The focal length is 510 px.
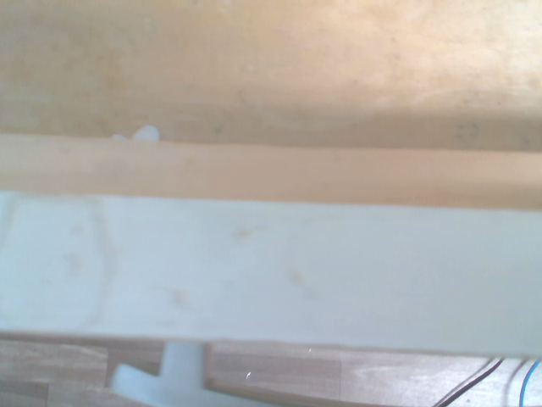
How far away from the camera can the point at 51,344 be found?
90.2cm

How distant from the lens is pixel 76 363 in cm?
89.6

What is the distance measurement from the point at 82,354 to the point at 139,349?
0.099 meters

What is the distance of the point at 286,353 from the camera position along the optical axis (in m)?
0.886

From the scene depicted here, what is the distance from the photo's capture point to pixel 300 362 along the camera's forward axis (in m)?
0.880

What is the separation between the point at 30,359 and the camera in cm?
90.1

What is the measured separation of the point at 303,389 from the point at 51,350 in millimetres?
442

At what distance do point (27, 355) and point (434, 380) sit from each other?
69.9cm

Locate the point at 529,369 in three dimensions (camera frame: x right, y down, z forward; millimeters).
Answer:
(429, 283, 861)

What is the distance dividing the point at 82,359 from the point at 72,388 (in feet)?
0.169

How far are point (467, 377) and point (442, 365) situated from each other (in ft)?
0.149

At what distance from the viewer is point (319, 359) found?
34.64 inches

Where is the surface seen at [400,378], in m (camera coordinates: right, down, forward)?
(0.215, 0.301, 0.870)

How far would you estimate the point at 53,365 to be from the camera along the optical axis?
0.898 metres

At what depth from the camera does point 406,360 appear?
0.874 m

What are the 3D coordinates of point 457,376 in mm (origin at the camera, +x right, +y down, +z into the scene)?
(310, 297, 866)

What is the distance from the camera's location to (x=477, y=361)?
0.866 meters
